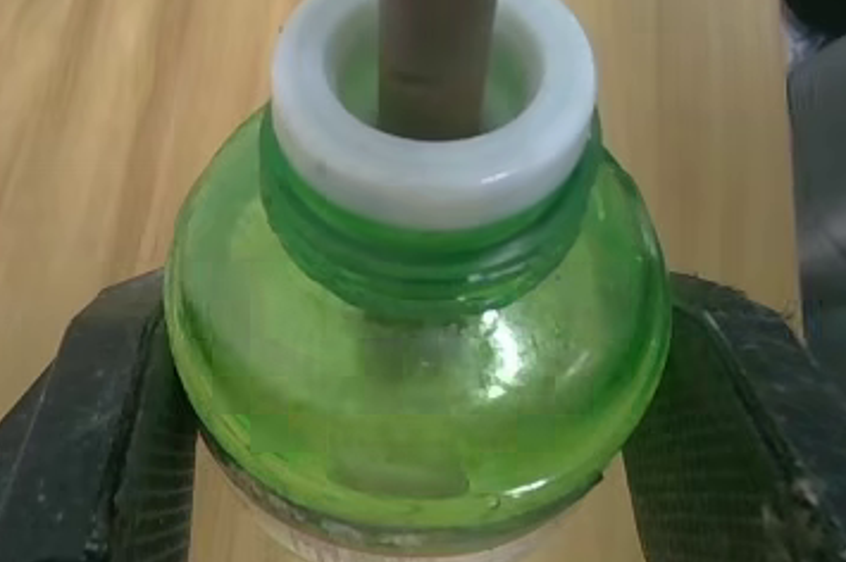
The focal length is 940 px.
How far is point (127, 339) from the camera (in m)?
0.076
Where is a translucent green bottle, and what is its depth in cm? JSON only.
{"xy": [418, 329], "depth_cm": 6.6}
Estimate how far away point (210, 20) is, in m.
0.229
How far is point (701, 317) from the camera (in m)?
0.074
